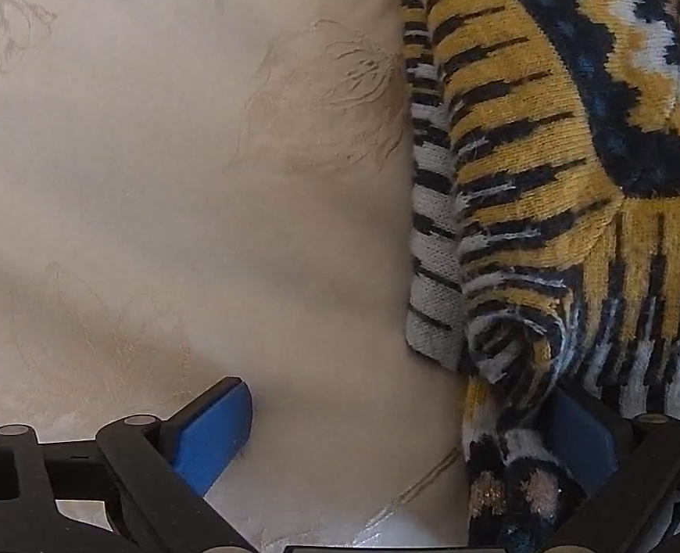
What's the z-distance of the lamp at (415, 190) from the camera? Lamp not found
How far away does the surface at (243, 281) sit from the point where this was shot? 154 mm
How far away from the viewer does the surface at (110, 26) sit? 170 mm
